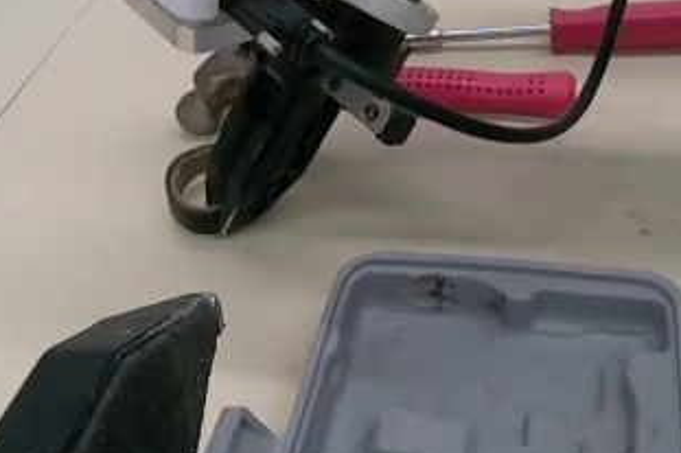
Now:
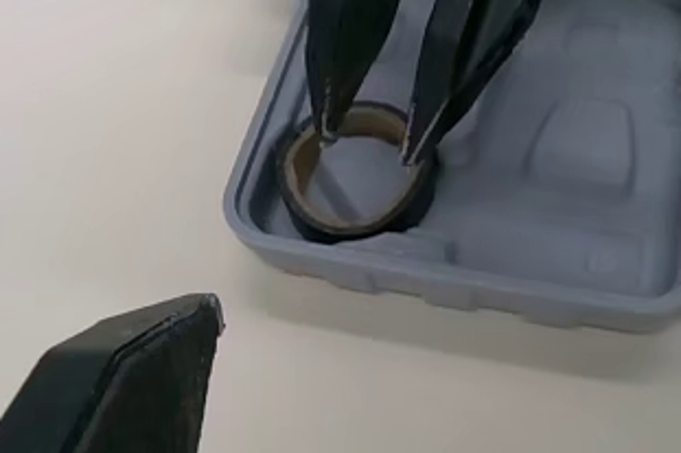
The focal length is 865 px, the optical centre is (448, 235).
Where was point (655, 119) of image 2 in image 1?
out of view
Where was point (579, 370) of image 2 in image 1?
out of view
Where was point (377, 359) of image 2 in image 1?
out of view
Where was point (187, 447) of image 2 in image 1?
on the gripper
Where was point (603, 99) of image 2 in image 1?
out of view
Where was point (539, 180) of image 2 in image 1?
out of view
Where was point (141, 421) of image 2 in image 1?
on the gripper
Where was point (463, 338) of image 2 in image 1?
out of view
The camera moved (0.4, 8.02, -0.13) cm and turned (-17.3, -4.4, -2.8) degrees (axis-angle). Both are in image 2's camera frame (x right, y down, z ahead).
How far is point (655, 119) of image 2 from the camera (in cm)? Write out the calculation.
In image 1: out of view, so can't triangulate
Depth ≈ 23.2 cm
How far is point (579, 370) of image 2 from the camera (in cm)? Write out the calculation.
In image 1: out of view, so can't triangulate
Depth ≈ 20.9 cm
